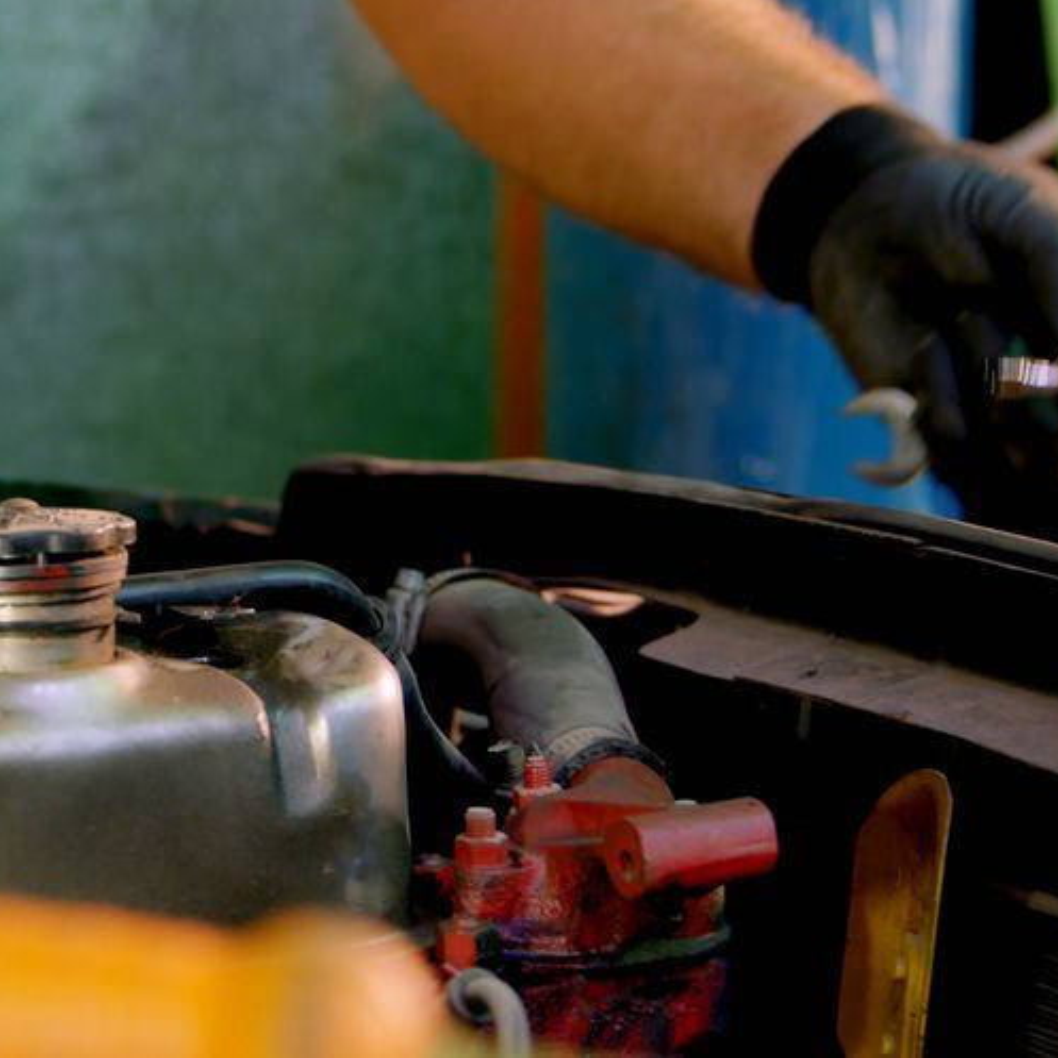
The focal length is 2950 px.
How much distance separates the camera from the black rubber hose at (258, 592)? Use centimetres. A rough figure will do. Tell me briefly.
Along the camera's viewing axis, the black rubber hose at (258, 592) is 92 cm out.
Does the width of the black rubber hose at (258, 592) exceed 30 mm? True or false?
False.
